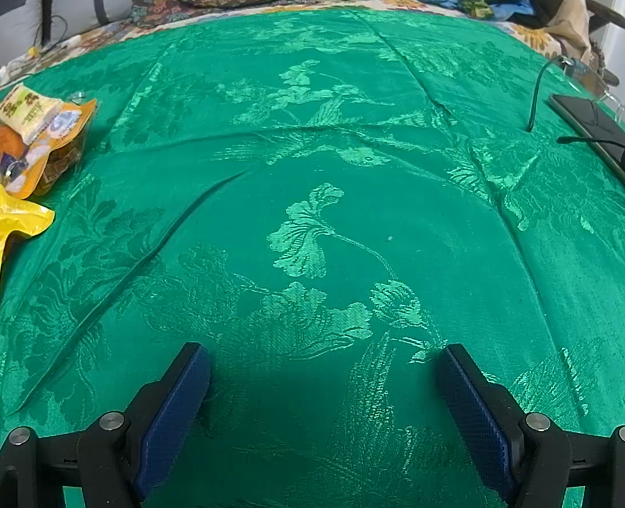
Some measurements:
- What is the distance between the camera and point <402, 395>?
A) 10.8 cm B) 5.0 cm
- A
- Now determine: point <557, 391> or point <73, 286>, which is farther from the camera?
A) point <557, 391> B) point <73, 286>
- B
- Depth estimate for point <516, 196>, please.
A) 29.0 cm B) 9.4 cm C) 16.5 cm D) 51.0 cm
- C
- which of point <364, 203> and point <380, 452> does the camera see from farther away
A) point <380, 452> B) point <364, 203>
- B
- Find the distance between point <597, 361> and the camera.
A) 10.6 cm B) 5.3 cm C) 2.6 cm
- A
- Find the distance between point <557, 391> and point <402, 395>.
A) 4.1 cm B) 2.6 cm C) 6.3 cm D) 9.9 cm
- C
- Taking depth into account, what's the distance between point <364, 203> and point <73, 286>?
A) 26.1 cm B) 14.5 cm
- B
